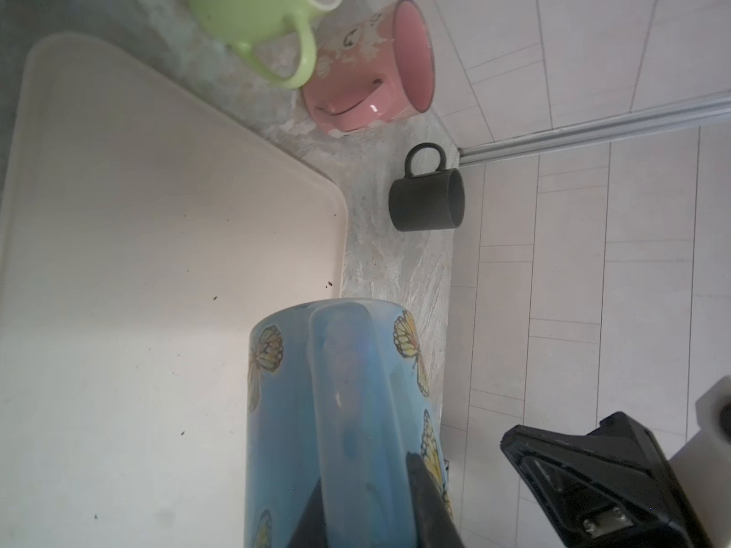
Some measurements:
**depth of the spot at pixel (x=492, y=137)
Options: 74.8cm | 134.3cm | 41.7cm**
74.8cm

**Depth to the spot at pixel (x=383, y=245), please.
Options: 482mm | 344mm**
482mm

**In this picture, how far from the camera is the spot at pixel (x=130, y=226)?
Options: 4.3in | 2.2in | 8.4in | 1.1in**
8.4in

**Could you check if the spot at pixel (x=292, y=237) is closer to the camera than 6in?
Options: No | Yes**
No

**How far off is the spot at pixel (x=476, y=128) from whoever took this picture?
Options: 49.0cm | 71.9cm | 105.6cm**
71.9cm

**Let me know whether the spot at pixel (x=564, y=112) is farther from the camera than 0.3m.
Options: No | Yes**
Yes

